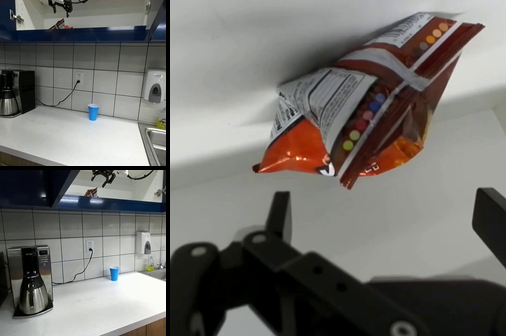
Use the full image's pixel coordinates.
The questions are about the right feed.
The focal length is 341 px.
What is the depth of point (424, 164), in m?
0.450
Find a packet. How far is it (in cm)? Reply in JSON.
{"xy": [364, 107], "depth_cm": 18.4}
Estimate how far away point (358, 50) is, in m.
0.216
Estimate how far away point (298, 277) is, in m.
0.088
